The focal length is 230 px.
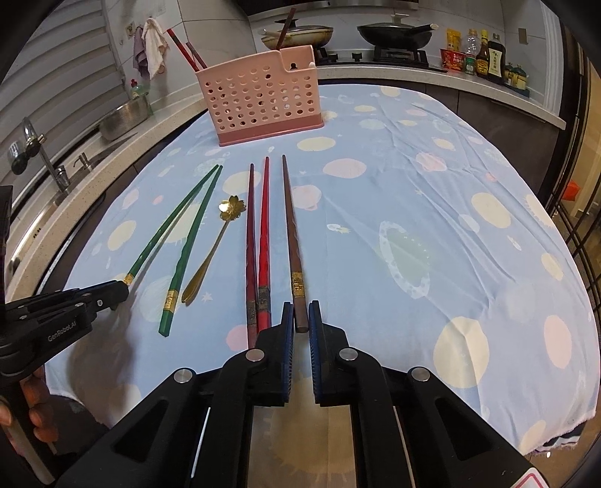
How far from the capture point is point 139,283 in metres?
0.186

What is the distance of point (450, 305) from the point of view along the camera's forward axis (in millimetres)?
130

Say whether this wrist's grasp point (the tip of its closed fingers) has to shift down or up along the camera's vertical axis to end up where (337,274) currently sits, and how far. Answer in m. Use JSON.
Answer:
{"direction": "up", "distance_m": 0.021}

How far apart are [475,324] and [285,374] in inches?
5.08

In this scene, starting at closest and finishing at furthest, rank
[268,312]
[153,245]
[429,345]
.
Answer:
1. [429,345]
2. [268,312]
3. [153,245]

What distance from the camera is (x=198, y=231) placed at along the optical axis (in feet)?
0.714

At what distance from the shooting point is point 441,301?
13.3 centimetres

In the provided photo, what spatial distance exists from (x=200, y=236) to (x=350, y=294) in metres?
0.151

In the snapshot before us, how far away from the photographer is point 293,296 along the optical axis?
0.152 meters

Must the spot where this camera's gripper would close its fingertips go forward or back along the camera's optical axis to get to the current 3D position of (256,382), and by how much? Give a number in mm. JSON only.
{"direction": "back", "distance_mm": 64}

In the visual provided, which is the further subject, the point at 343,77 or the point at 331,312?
the point at 343,77

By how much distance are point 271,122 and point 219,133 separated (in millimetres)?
91

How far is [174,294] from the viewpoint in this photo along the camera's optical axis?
0.553 ft

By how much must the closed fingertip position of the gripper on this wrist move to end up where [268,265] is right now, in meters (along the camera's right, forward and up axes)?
(-0.026, 0.046, 0.026)

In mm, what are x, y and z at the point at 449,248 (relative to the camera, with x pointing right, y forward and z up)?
(117, 159, 3)

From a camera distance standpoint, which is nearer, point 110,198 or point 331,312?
point 331,312

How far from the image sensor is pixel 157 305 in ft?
0.545

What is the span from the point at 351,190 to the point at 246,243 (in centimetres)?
11.2

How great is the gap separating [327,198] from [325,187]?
1.8cm

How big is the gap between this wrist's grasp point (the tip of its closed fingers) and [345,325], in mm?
28

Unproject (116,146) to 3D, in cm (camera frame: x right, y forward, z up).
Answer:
(-58.1, 49.8, 33.0)

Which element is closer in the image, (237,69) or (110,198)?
(237,69)

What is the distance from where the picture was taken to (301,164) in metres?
0.267

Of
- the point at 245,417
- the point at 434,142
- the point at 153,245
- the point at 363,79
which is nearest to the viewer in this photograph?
the point at 245,417

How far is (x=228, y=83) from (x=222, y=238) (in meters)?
0.254

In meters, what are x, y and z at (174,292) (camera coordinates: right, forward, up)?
(-0.105, 0.169, -0.033)

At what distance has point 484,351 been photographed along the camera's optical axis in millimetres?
103
